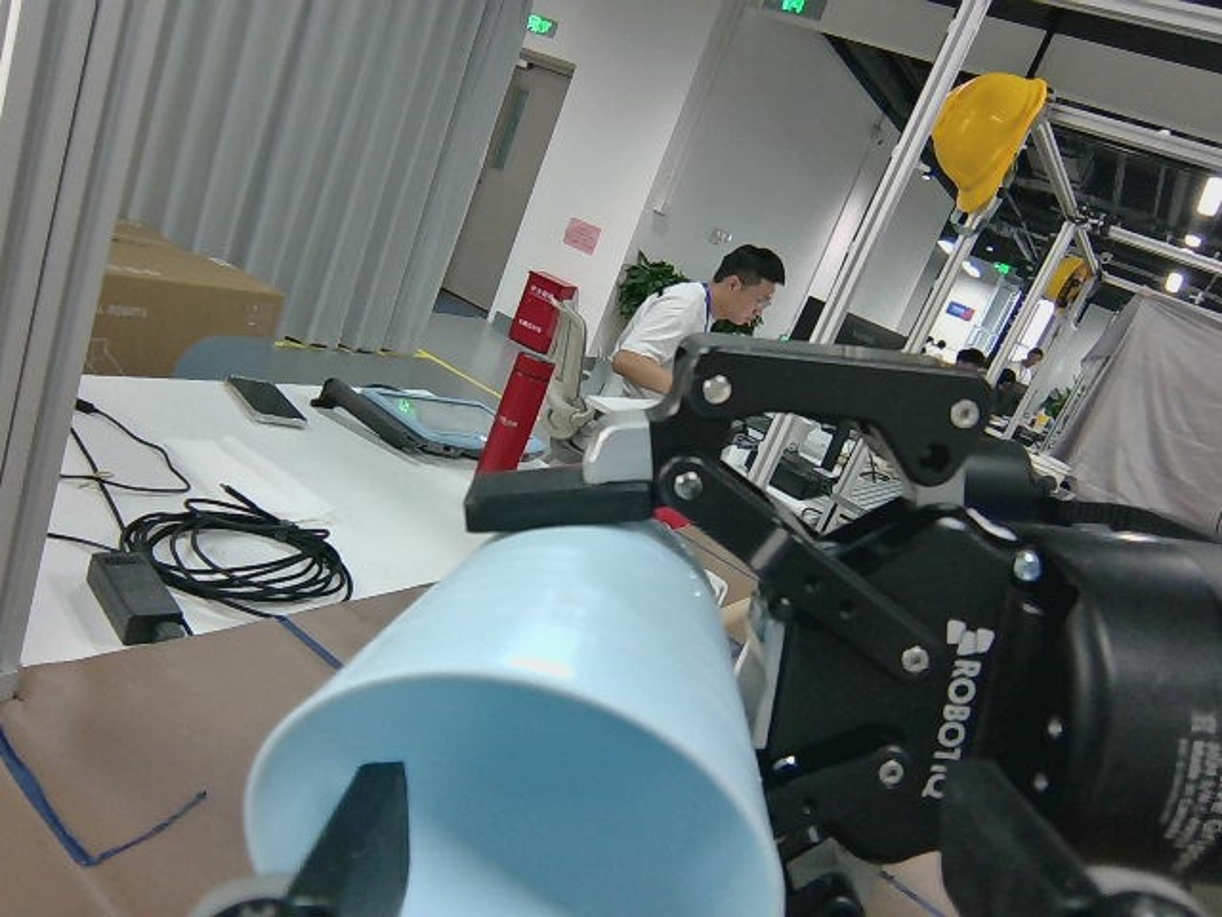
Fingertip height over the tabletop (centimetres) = 32
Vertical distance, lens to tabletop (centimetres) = 40
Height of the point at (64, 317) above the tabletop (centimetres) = 25
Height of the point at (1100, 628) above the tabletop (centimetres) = 37
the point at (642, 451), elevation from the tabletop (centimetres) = 36
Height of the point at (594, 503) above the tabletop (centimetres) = 35
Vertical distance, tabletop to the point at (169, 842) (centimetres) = 0
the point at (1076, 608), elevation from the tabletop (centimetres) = 37
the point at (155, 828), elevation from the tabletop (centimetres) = 0
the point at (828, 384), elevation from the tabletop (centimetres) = 39
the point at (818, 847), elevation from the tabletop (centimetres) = 29
